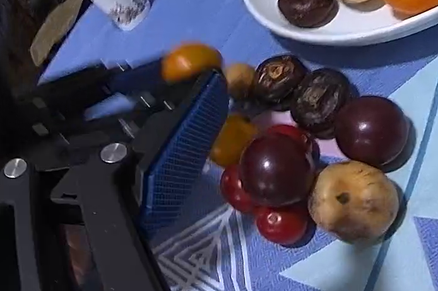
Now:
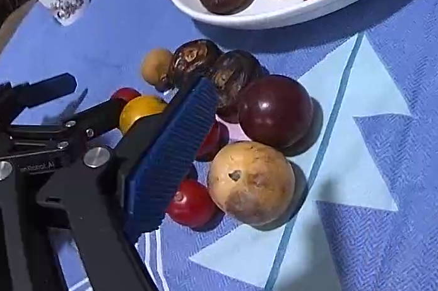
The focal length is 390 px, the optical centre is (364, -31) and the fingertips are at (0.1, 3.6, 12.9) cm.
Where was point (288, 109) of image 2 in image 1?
[386, 130]
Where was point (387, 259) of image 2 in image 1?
out of view
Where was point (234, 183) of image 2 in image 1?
[342, 206]
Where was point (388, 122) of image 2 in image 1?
out of view
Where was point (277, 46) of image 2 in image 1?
[365, 63]
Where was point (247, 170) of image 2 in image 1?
[357, 195]
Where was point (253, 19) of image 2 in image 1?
[346, 38]
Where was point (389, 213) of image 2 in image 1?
out of view
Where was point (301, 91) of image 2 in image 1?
[398, 111]
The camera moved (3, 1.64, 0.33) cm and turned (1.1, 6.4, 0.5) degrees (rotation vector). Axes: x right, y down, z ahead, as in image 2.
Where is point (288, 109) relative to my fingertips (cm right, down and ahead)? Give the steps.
In image 1: (386, 130)
Lens distortion: too large to triangulate
Estimated depth ≈ 18.0 cm
Right of the camera ≈ -3.7 cm
Down from the camera ≈ 6.9 cm
Offset = (right, down, depth) - fingertips = (-3.7, 6.9, 18.0) - (0.1, 3.6, 12.9) = (-3.8, 3.3, 5.1) cm
Between the fingers? no
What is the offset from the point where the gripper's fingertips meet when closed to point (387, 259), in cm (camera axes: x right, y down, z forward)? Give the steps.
In image 1: out of view, so can't triangulate
Estimated depth ≈ 13.2 cm
Right of the camera ≈ 1.0 cm
Down from the camera ≈ 12.4 cm
Offset = (right, down, depth) - fingertips = (1.0, 12.4, 13.2) - (0.1, 3.6, 12.9) = (0.9, 8.8, 0.3) cm
Between the fingers? no
